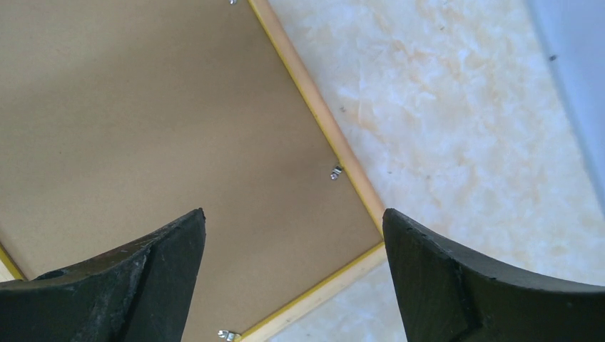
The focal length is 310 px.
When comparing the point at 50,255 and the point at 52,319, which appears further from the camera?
the point at 50,255

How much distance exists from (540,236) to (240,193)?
0.370 meters

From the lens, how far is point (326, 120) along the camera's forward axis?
0.317 m

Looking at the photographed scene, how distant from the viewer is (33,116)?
0.898ft

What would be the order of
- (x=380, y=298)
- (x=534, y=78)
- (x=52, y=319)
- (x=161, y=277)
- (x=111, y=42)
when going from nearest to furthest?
(x=52, y=319) → (x=161, y=277) → (x=111, y=42) → (x=380, y=298) → (x=534, y=78)

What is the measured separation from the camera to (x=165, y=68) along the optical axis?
0.292 m

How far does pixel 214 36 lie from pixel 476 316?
0.309m

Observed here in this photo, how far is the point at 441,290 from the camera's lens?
0.088 metres

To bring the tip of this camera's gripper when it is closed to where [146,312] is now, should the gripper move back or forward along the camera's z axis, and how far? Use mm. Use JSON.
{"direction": "back", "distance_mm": 60}

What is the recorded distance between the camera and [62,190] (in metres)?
0.280

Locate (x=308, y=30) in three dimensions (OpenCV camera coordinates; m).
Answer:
(0.006, -0.150, 0.323)

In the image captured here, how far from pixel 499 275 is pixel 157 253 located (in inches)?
3.74

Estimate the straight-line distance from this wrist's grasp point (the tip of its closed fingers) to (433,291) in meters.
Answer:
0.072

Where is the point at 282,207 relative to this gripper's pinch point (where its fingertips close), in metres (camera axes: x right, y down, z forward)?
(-0.017, 0.015, 0.169)

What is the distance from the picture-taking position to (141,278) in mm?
86

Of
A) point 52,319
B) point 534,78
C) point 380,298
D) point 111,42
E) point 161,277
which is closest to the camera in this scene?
point 52,319

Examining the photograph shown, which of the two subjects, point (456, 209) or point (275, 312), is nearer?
point (275, 312)

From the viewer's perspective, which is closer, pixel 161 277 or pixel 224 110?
pixel 161 277

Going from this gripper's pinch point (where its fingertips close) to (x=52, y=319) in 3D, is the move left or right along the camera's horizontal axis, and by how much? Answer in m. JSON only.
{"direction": "left", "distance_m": 0.042}

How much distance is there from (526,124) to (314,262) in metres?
0.306

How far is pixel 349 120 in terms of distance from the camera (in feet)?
1.096

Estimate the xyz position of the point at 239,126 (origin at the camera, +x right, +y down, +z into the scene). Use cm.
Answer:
(-6.3, -4.6, 30.7)

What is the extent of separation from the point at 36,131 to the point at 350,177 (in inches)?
11.80

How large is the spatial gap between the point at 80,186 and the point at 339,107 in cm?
26.3

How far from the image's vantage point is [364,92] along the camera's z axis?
0.336 meters

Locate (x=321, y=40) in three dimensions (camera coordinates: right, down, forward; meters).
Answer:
(0.020, -0.141, 0.326)

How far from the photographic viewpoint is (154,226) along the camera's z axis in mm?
295
